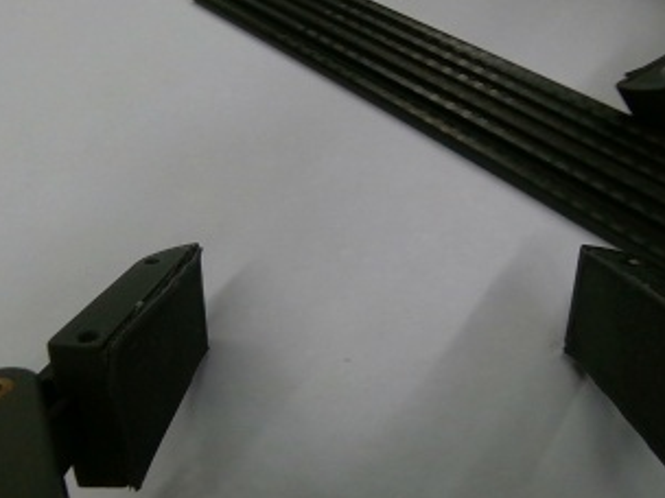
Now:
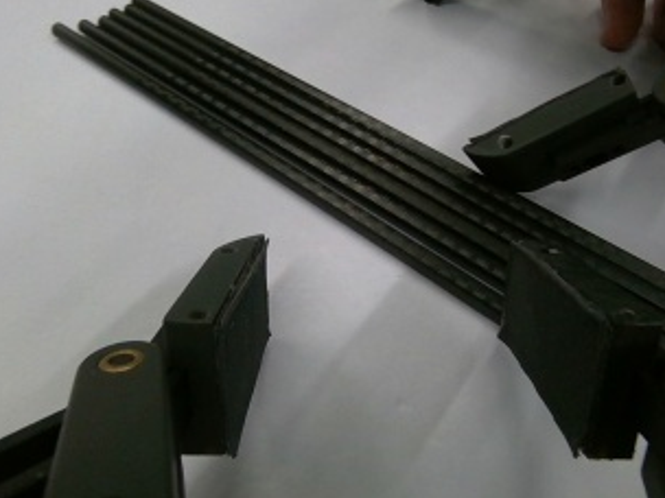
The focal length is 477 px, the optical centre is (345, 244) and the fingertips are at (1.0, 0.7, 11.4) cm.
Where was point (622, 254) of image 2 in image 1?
out of view
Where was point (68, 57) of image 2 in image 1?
[204, 16]
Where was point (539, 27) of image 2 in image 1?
out of view
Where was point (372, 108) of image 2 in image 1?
[508, 54]
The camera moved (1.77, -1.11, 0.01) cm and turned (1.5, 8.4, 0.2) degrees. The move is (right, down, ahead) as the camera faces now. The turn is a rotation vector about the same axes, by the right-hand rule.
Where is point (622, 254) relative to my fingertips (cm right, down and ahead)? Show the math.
In image 1: out of view, so can't triangulate
Estimated depth ≈ 12.6 cm
Right of the camera = (x − centre x) × depth / focal length = (622 − 345) × 12.6 / 477 = 7.3 cm
Down from the camera = (y − centre y) × depth / focal length = (254 − 244) × 12.6 / 477 = 0.3 cm
From the fingertips = (right, down, depth) − fingertips = (7.3, 0.3, 12.6) − (1.0, 0.7, 11.4) = (6.3, -0.4, 1.2) cm
Between the fingers? no
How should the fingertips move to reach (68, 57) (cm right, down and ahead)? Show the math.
In image 1: (204, 16)
Lens distortion: small
Corrected for the turn = (204, 16) rotated by (-1.5, -8.4, -0.2) degrees = (125, 19)
Disparity in x = 125 − 68 = 57 px
Pixels from centre = 125 − 345 = -220 px
Depth = (focal length × move right − pixels from centre × move ahead) / disparity = (477 × 1.77 − (-220) × 0.01) / 57 = (844.29 − (-2.2)) / 57 = 846.49 / 57 = 14.9 cm
Right of the camera = (x − centre x) × depth / focal length = (68 − 345) × 14.9 / 477 = -8.7 cm
Down from the camera = (y − centre y) × depth / focal length = (57 − 244) × 14.9 / 477 = -5.8 cm
From the fingertips = (right, down, depth) − fingertips = (-8.7, -5.8, 14.9) − (1.0, 0.7, 11.4) = (-9.7, -6.5, 3.5) cm
Between the fingers? no
